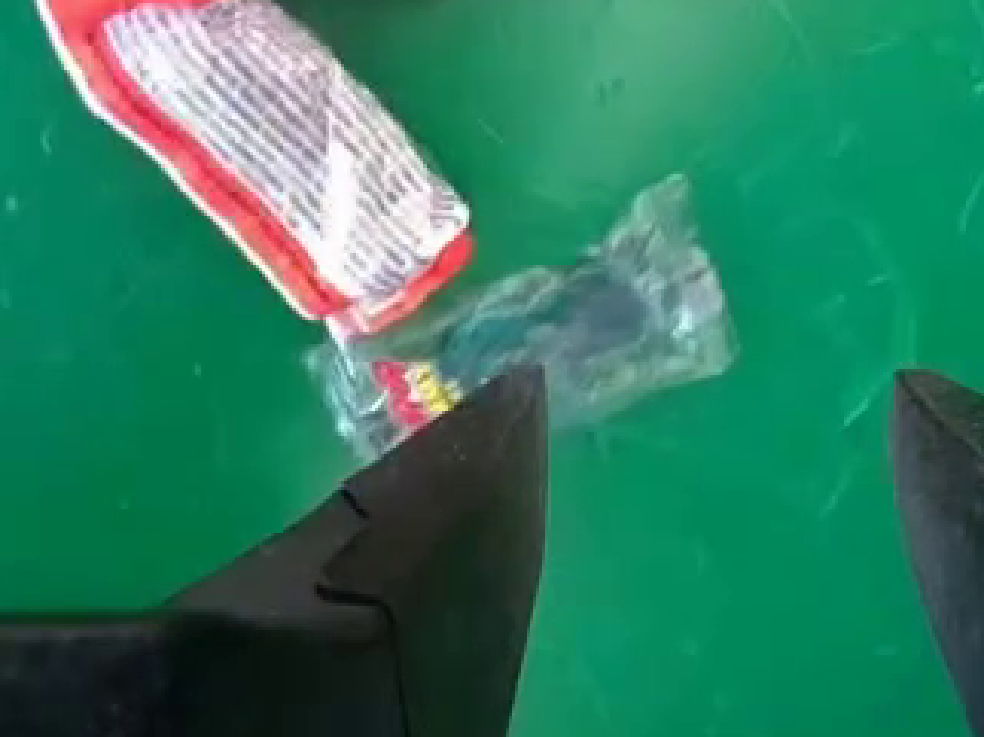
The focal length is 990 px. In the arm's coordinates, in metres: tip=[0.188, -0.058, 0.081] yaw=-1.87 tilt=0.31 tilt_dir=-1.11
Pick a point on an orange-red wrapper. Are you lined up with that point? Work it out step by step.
Orange-red wrapper: at (263, 138)
Where the gripper would land: (586, 276)
Gap right in the picture ≈ -0.057 m
Gap up in the picture ≈ 0.028 m
Picture right, in the arm's axes = (cos(yaw), sin(yaw)) = (cos(-1.87), sin(-1.87)) = (-0.295, -0.956)
Picture up, in the arm's axes = (-sin(yaw), cos(yaw)) = (0.956, -0.295)
Move = gap right · picture right + gap up · picture up = -0.057 · (-0.295, -0.956) + 0.028 · (0.956, -0.295) = (0.044, 0.046) m
New position = tip + move = (0.188, -0.058) + (0.044, 0.046) = (0.232, -0.012) m
Length of the move = √(0.044² + 0.046²) = 0.064 m
Lined up (within 0.02 m)? 0.064 ≥ 0.02, so no
